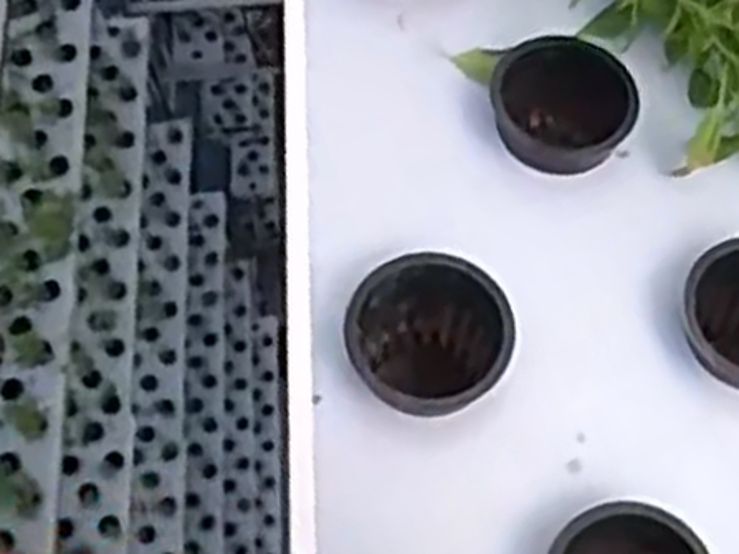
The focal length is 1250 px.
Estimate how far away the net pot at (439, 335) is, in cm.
61.7
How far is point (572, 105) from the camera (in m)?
0.64
